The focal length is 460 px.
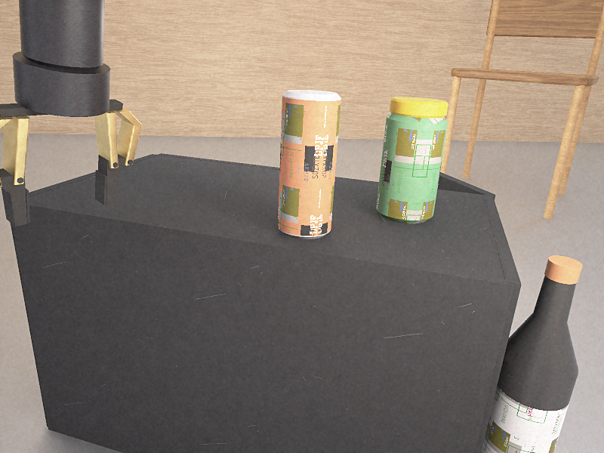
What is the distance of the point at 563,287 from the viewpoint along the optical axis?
0.453 metres

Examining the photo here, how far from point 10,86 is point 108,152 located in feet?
8.296

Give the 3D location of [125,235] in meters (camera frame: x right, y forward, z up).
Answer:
(-0.179, 0.470, -0.009)

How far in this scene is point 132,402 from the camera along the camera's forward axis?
547mm

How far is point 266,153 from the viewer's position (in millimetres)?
2334

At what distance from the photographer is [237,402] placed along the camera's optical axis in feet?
1.638

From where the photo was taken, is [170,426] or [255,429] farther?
[170,426]

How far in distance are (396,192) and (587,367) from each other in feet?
1.879

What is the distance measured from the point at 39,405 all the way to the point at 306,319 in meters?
0.458

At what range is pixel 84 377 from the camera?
0.557m

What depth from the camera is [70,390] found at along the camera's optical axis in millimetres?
573

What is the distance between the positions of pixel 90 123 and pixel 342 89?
1443mm

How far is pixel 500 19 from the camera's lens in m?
1.833

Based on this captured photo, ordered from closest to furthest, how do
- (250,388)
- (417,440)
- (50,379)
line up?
(417,440), (250,388), (50,379)

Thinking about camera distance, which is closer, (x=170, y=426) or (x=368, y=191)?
(x=170, y=426)

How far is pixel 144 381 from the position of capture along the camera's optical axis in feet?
1.739

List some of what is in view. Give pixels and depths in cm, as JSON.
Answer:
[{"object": "bottle", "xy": [537, 370], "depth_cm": 46.8}, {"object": "can", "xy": [307, 162], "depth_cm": 41.3}, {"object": "jar", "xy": [411, 158], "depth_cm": 47.0}]

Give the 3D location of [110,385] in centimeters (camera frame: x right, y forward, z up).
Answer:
(-22.6, 54.9, -18.8)
